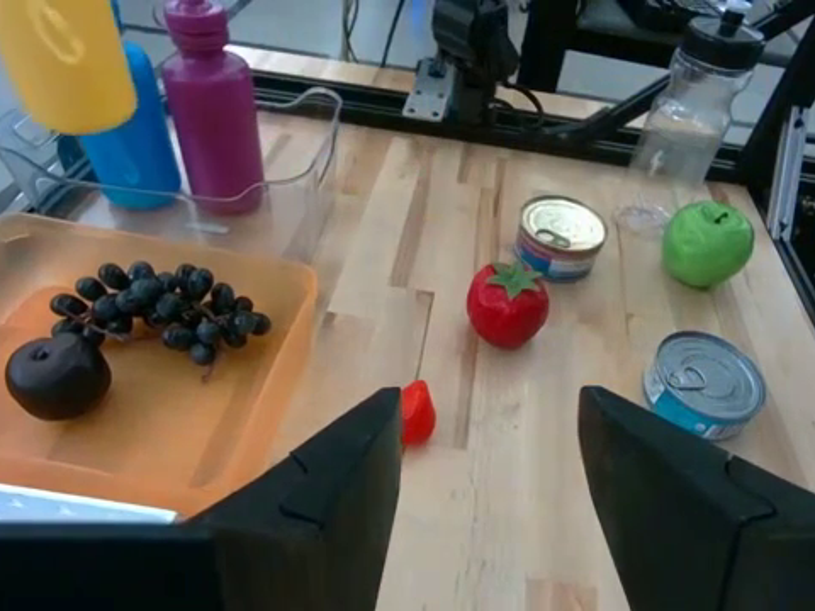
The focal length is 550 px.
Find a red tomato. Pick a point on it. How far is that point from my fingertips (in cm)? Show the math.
Where the fingertips would meet: pixel (495, 406), depth ≈ 11.0 cm
Red tomato: pixel (505, 297), depth ≈ 42.3 cm
Ahead = object depth - fingertip depth = 42.3 - 11.0 = 31.3 cm
Right of the fingertips ≈ 3.6 cm
Down from the fingertips ≈ -2.9 cm
Distance = √(ahead² + right² + down²) = √(31.3² + 3.6² + (-2.9)²) = 31.6 cm
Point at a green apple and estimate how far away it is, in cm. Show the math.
Pixel: (708, 229)
Opposite edges: (693, 286), (721, 204)
Size in the image = √((721 - 693)² + (286 - 204)²) = 87 px
Real size ≈ 8.0 cm
Distance = focal length · real size / size in the image = 550 · 8.0 / 87 = 50.6 cm
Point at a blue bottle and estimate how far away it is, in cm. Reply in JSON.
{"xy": [131, 158], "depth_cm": 48.8}
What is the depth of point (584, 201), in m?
0.632
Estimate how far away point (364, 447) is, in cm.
7.6
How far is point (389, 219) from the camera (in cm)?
56.7
